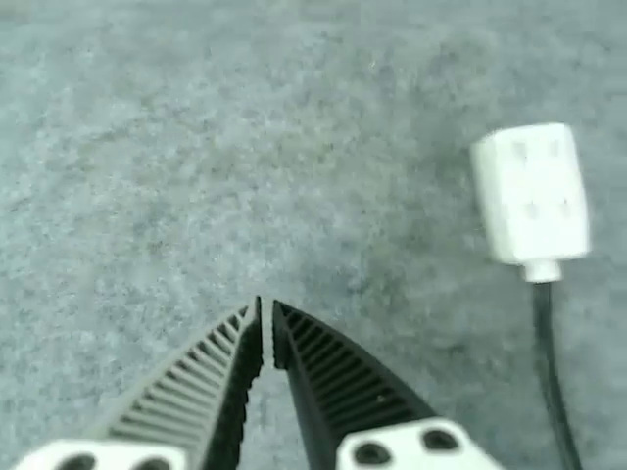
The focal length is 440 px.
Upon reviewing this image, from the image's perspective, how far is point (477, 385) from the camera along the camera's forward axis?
0.486 feet

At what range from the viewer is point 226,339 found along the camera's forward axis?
0.332 ft

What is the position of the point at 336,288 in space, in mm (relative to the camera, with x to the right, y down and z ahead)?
(11, 20, 153)

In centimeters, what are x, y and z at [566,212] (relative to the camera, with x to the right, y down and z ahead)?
(8.6, -0.6, 14.7)

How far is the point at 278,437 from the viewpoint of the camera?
14.3cm

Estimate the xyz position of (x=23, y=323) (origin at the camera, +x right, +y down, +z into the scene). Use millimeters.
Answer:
(-96, 32, 153)

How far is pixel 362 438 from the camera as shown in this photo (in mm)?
70

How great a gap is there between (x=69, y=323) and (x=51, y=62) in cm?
10.0

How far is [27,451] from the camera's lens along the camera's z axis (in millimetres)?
144

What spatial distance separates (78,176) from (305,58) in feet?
0.307

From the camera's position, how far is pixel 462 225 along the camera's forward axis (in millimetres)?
157

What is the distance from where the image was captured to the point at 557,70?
0.162 metres

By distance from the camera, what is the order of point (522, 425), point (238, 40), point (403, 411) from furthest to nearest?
point (238, 40) > point (522, 425) > point (403, 411)

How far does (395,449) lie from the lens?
0.223 ft

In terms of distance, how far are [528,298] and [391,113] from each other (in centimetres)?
8.1

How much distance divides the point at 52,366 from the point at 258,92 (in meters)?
0.119

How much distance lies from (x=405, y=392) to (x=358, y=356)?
14 mm

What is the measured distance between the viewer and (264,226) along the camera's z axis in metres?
0.157

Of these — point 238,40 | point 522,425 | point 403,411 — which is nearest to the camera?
point 403,411

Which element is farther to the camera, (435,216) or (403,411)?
(435,216)

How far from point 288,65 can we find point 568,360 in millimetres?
144

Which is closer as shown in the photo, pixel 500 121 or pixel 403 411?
pixel 403 411
